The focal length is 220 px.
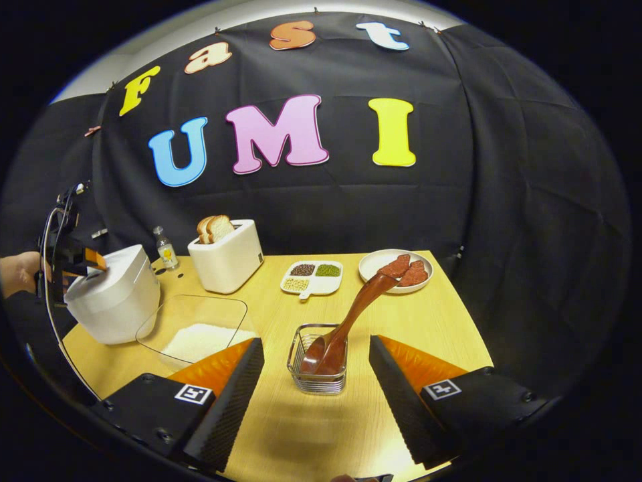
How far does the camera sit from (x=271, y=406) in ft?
0.718

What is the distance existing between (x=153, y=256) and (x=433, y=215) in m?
1.325

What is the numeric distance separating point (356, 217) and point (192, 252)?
1.832ft

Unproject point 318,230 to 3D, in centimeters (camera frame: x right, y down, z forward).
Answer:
(-0.8, -4.4, 78.9)

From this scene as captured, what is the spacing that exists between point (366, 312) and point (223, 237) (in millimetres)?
422

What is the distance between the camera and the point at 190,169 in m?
0.690

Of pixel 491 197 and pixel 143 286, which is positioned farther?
pixel 491 197

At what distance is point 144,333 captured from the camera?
280 mm

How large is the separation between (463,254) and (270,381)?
0.906 m

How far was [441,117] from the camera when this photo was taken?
0.582 m

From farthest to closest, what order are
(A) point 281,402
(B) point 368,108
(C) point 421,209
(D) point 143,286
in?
(C) point 421,209 > (B) point 368,108 > (D) point 143,286 > (A) point 281,402

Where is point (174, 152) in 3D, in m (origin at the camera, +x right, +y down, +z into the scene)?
(-0.598, -0.424, 0.651)

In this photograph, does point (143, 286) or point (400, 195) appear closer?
point (143, 286)

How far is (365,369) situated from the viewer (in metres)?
0.281

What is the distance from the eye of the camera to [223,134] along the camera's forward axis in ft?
2.089

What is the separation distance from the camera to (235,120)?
2.012ft

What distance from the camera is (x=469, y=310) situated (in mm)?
735

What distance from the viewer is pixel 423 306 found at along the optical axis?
406 mm

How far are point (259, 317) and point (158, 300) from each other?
31.4cm

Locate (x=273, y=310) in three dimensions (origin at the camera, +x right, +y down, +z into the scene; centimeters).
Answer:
(-11.0, 18.1, 45.9)

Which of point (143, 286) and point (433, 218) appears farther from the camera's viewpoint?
point (433, 218)

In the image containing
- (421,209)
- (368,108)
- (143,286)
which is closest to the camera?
(143,286)

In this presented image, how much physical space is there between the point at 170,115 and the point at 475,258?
1461 millimetres
